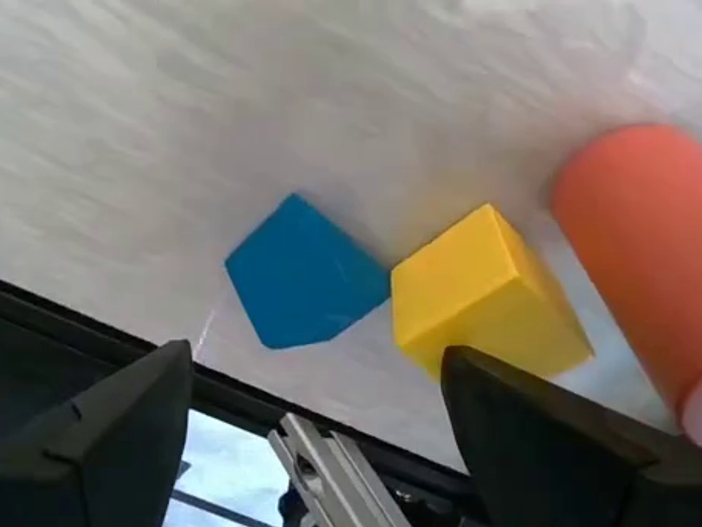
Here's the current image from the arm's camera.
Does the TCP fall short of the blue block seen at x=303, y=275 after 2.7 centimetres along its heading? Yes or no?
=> no
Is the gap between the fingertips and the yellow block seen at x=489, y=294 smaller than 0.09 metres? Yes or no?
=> yes
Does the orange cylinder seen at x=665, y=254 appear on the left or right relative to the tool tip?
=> right
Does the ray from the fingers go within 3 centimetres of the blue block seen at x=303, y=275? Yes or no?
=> yes
